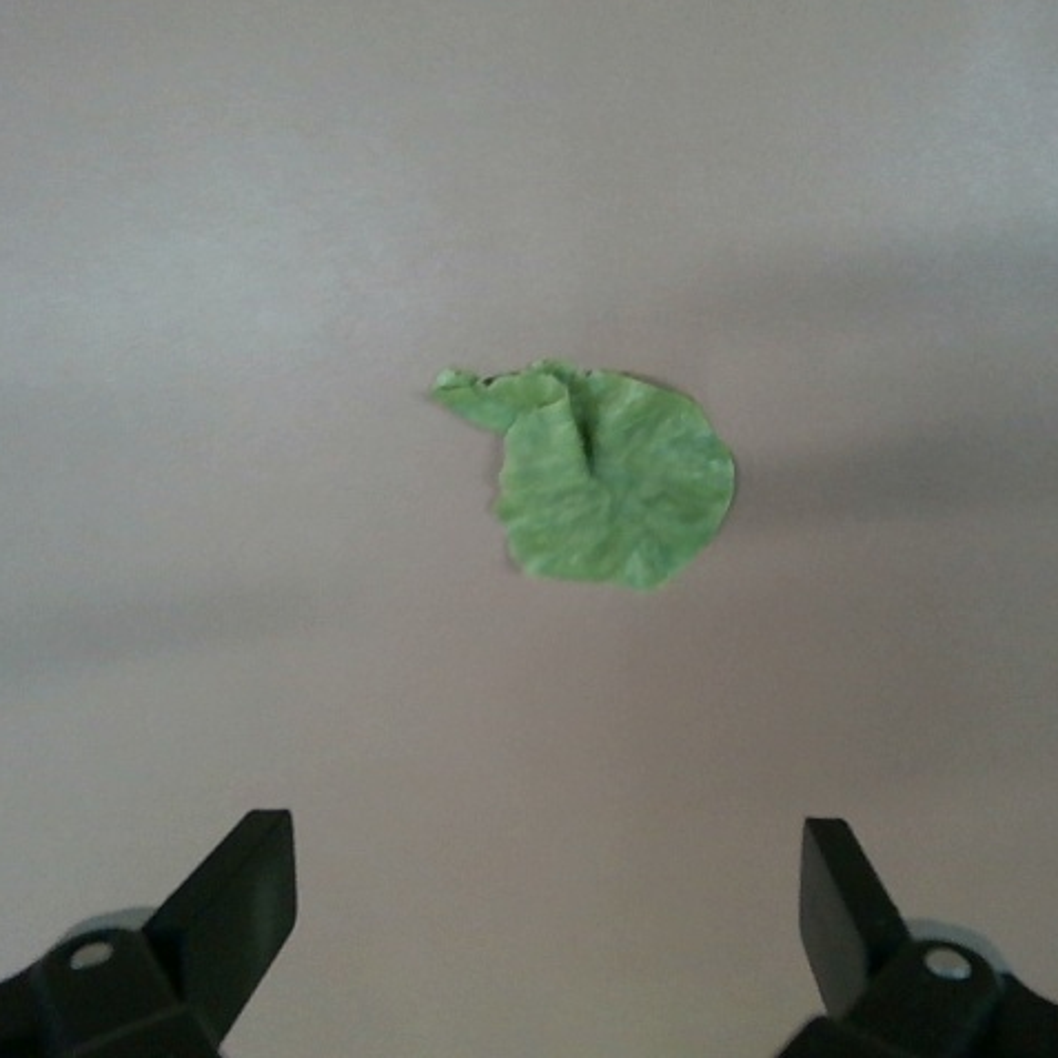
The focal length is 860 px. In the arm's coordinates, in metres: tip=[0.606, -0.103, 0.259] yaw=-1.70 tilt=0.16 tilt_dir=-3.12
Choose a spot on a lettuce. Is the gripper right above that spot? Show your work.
Lettuce: at (617, 486)
Going straight down, the gripper lands at: (569, 528)
Offset right in the image ≈ 0.024 m
Offset up in the image ≈ 0.020 m
Image right, in the arm's axes = (cos(yaw), sin(yaw)) = (cos(-1.70), sin(-1.70)) = (-0.129, -0.992)
Image up, in the arm's axes = (-sin(yaw), cos(yaw)) = (0.992, -0.129)
Move = offset right · image right + offset up · image up = 0.024 · (-0.129, -0.992) + 0.020 · (0.992, -0.129) = (0.017, -0.026) m
Target = tip + move = (0.606, -0.103) + (0.017, -0.026) = (0.623, -0.129) m
Distance to move = √(0.017² + (-0.026)²) = 0.031 m
Lined up (within 0.02 m)? 0.031 ≥ 0.02, so no
